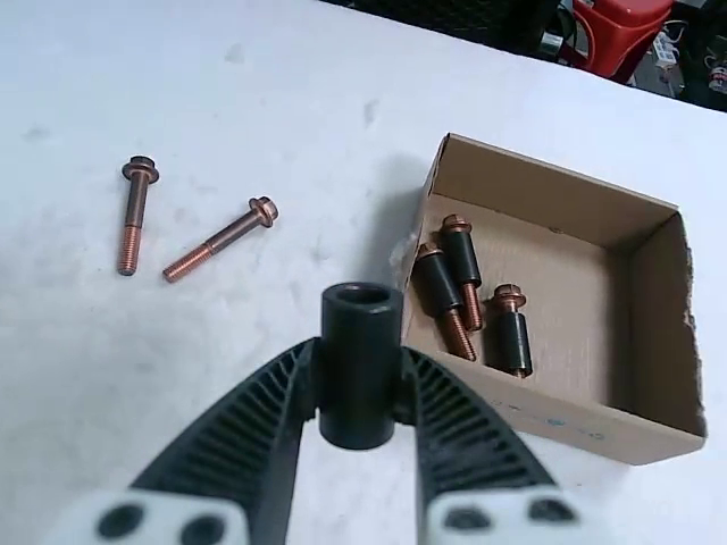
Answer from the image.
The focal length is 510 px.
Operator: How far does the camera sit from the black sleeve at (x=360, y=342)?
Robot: 12.2 centimeters
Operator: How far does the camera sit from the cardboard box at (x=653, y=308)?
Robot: 30.9 centimeters
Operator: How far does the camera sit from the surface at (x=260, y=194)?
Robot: 32.3 centimeters
